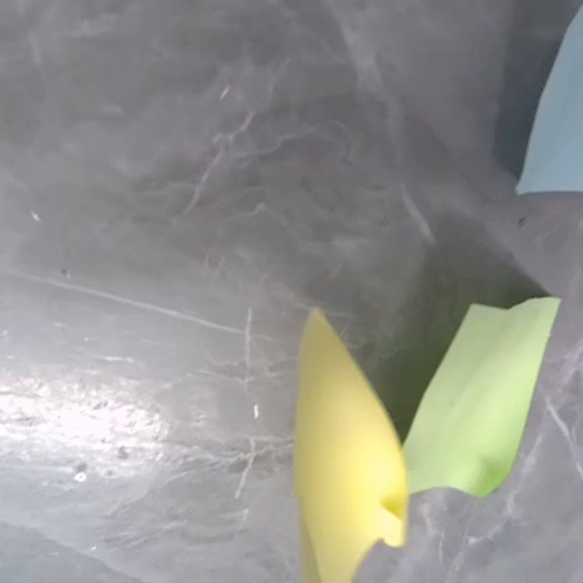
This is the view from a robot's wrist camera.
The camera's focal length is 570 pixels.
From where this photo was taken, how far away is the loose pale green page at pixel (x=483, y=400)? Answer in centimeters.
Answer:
20.0 cm
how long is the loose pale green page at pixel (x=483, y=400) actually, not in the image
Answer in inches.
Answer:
2.5 in
